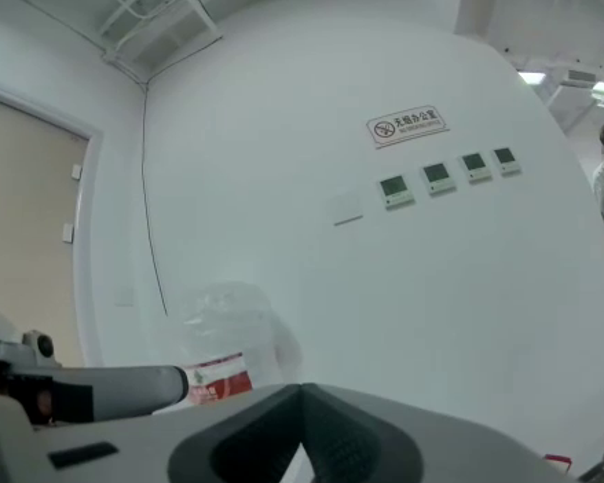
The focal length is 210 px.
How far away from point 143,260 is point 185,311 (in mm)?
685

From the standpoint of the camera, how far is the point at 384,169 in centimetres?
61.1

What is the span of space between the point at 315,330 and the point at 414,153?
2.033 feet

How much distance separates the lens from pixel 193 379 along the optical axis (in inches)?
14.14

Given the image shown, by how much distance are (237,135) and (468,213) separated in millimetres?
871

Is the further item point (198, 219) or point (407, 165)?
point (198, 219)

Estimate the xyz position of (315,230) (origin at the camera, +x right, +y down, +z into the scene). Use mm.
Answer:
(41, -34, 630)

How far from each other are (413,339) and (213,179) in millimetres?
892

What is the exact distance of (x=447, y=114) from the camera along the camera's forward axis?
0.593 m

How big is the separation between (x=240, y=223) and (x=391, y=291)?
21.03 inches

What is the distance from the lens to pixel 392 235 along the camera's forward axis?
56.2 centimetres

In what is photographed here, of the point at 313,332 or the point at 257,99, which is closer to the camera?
the point at 313,332

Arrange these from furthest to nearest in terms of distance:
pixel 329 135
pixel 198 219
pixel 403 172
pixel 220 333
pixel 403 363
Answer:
pixel 198 219
pixel 329 135
pixel 403 172
pixel 403 363
pixel 220 333

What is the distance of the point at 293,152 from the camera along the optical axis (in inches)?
28.28

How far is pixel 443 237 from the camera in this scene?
0.521m

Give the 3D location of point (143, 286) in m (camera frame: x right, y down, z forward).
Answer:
(-0.749, 0.187, 0.818)

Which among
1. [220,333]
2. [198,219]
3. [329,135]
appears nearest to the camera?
[220,333]

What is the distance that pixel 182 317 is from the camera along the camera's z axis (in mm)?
387

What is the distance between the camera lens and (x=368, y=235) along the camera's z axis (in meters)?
0.582

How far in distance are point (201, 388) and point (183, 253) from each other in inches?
22.19

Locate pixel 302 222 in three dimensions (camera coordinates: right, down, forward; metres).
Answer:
(0.000, -0.060, 0.649)

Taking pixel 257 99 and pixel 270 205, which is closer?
pixel 270 205

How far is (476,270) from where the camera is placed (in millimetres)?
473
